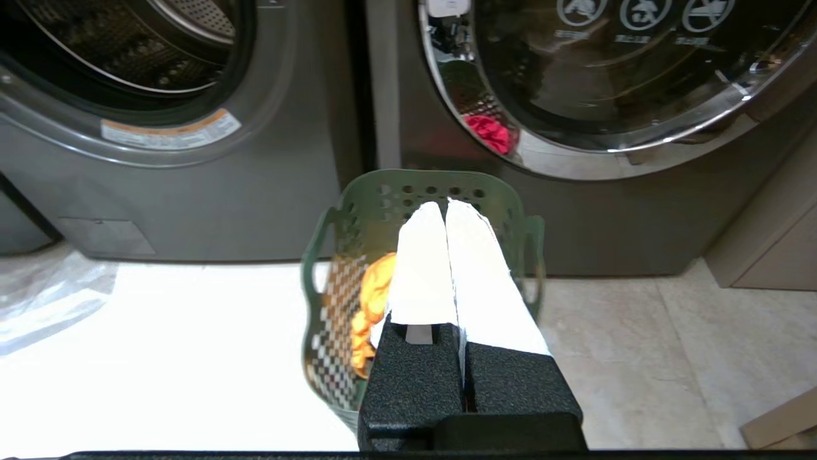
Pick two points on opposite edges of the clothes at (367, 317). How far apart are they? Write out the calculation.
True size ≈ 20.3 cm
Opposite edges: (355, 369), (382, 256)
Apparent size = √((382 − 355)² + (369 − 256)²) = 116 px
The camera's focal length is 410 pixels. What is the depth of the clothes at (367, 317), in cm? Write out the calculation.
Depth = focal length × true size ÷ apparent size = 410 × 20.3 ÷ 116 = 71.8 cm
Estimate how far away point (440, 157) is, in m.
0.673
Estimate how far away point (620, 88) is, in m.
0.558
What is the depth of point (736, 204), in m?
0.722
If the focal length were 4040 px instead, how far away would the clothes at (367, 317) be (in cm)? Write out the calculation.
Depth = focal length × true size ÷ apparent size = 4040 × 20.3 ÷ 116 = 707.0 cm
